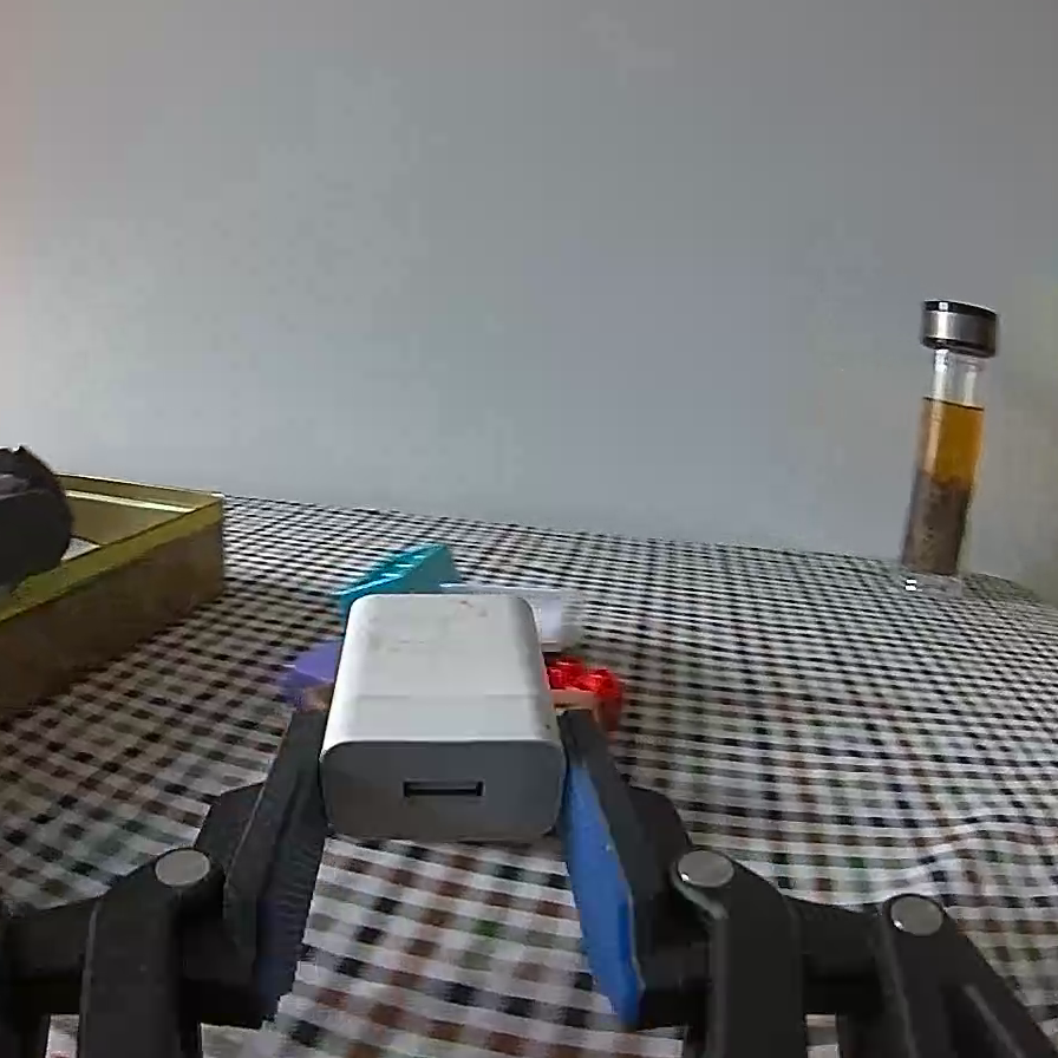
Q1. camera to the white charger distance pls
A1. ~0.108 m.

Q2. How wide is the white charger, for grasping purposes?
A2. ~0.034 m.

